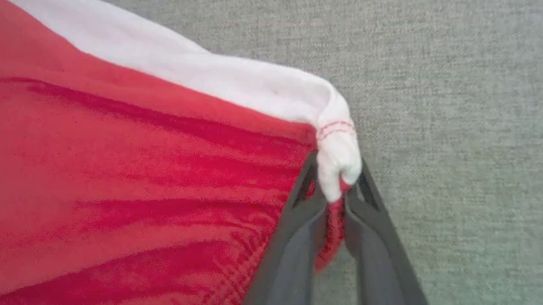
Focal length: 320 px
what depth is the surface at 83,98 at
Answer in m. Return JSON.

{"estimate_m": 0.143}

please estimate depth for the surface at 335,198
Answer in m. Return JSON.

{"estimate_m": 0.089}

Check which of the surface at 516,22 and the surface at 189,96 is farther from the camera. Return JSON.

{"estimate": "surface at 189,96"}

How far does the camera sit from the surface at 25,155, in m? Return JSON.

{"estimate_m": 0.148}

